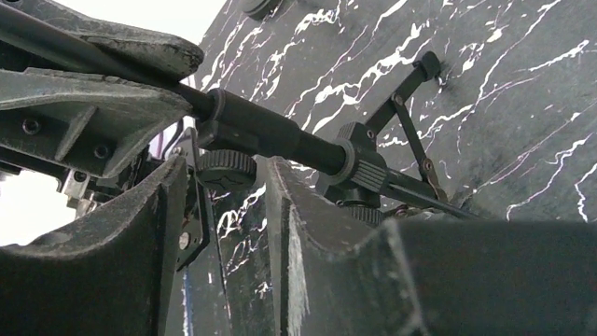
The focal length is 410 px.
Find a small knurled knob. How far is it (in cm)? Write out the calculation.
Location: (226, 172)
Endpoints: (196, 171), (256, 171)
Apparent size = 256 - 196 = 60 px
Real size ≈ 2.1 cm
Distance from the camera = focal length · real size / apparent size = 410 · 2.1 / 60 = 14.3 cm
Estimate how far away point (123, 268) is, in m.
0.07
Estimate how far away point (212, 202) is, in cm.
46.4
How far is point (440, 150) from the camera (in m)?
0.24
